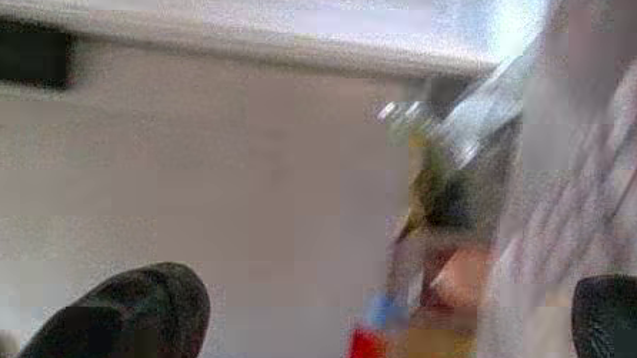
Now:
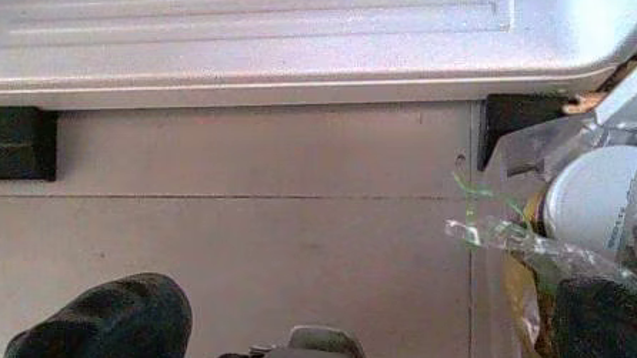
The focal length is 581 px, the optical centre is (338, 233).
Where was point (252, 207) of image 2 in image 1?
[237, 134]
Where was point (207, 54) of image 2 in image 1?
[226, 7]
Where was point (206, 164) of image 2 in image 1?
[203, 95]
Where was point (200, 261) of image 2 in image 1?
[190, 172]
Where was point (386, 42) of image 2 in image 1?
[363, 21]
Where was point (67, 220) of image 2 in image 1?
[77, 125]
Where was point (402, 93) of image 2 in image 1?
[367, 62]
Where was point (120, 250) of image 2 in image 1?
[122, 155]
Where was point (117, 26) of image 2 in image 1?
out of view
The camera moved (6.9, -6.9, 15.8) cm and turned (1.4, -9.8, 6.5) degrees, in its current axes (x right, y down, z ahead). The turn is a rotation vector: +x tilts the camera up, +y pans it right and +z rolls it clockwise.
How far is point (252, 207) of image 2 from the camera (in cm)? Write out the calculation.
Match in image 1: (237, 134)
Lens distortion: small
With the camera's turn undone = (237, 134) rotated by (-1.4, 9.8, -6.5) degrees = (328, 156)
Shift in x = 328 - 252 = 76 px
Pixels from centre = 328 - 338 = -10 px
Depth = (focal length × move right - pixels from centre × move ahead) / shift = (581 × 6.9 - (-10) × 15.8) / 76 = (4008.9 - (-158)) / 76 = 4166.9 / 76 = 54.8 cm
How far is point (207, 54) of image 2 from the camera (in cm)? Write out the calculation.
Match in image 1: (226, 7)
Lens distortion: small
With the camera's turn undone = (226, 7) rotated by (-1.4, 9.8, -6.5) degrees = (304, 36)
Shift in x = 304 - 207 = 97 px
Pixels from centre = 304 - 338 = -34 px
Depth = (focal length × move right - pixels from centre × move ahead) / shift = (581 × 6.9 - (-34) × 15.8) / 97 = (4008.9 - (-537.2)) / 97 = 4546.1 / 97 = 46.9 cm
